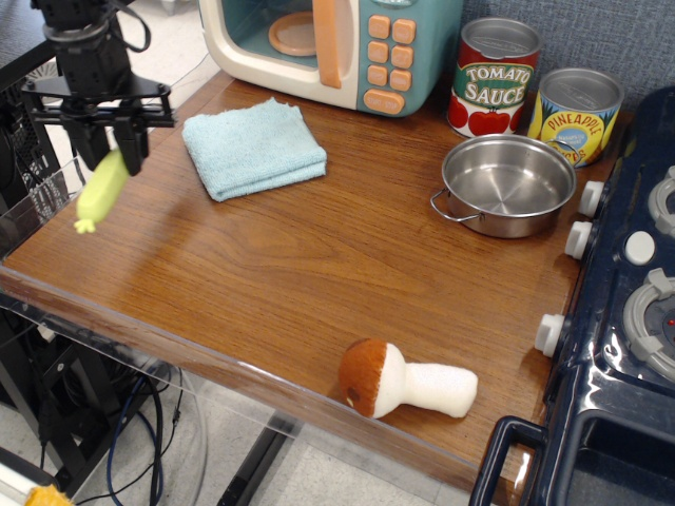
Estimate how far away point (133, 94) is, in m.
0.437
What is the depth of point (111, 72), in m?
0.435
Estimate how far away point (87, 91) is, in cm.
43.4
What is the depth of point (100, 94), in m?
0.435
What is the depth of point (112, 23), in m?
0.433
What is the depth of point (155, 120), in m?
0.453
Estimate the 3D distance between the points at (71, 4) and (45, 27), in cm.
3.1
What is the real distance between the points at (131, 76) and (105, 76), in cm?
2.9
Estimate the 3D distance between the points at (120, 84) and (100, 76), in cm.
2.2
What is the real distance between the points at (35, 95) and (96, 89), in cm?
5.3
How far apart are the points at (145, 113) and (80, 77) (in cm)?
4.7
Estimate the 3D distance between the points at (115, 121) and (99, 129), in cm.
4.2
